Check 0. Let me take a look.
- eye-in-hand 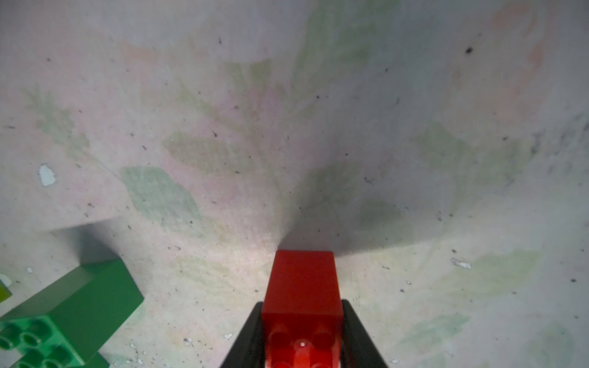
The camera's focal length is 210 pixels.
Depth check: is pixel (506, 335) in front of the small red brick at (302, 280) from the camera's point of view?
nope

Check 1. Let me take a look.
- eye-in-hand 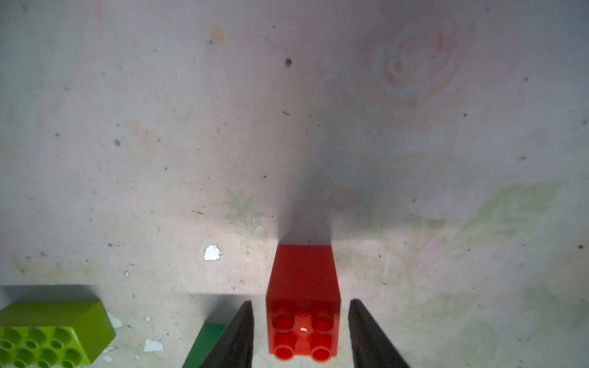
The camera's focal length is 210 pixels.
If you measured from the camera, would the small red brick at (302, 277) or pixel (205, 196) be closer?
the small red brick at (302, 277)

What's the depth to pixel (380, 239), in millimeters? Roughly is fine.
119 mm

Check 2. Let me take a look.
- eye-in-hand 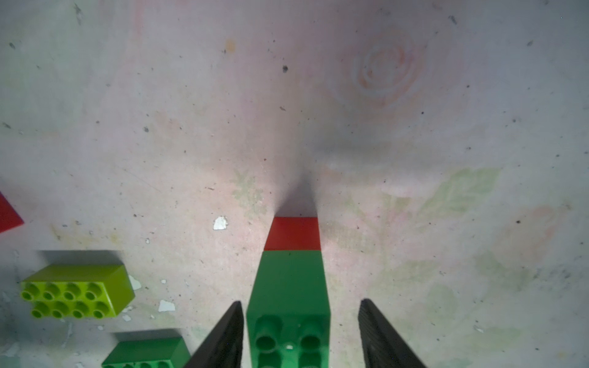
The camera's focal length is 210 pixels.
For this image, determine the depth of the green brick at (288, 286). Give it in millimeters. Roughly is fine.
87 mm

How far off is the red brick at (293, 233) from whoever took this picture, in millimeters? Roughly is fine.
127 mm

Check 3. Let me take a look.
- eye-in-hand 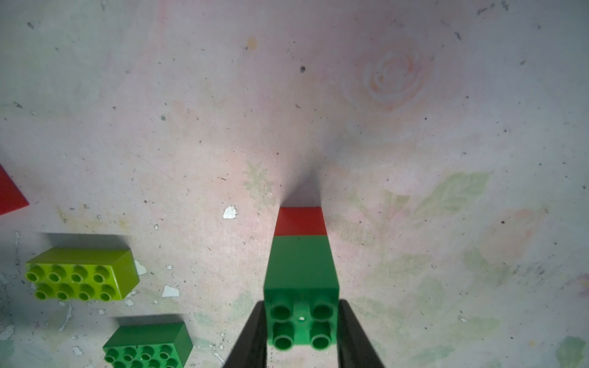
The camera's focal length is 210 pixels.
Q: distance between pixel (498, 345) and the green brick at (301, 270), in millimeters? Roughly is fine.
253 mm

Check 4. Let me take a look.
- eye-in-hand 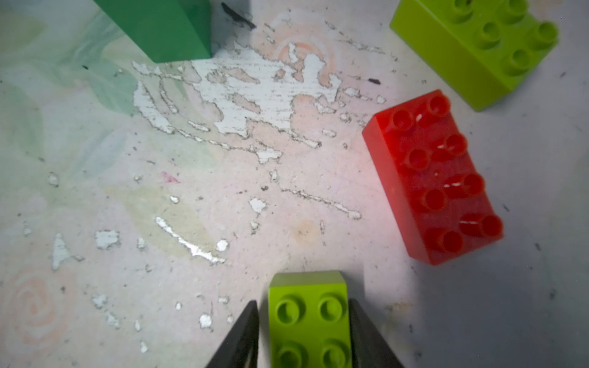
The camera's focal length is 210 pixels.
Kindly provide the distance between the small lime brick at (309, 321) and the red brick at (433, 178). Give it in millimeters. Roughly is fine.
73 mm

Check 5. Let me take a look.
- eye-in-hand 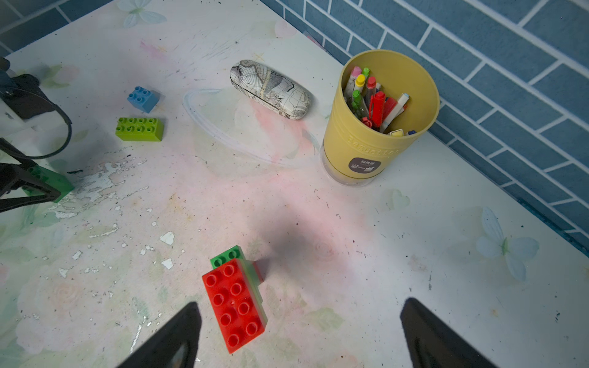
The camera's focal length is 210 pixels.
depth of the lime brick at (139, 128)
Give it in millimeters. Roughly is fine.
357 mm

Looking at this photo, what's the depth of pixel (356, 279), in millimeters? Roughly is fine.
325 mm

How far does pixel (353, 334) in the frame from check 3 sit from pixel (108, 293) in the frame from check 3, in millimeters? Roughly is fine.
187 mm

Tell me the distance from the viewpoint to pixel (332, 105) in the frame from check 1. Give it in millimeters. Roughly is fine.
99 mm

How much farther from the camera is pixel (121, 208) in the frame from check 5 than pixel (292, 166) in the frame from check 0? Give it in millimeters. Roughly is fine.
230 mm

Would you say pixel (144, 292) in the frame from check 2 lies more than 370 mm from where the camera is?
nope

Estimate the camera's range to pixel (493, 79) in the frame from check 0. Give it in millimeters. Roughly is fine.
82 mm

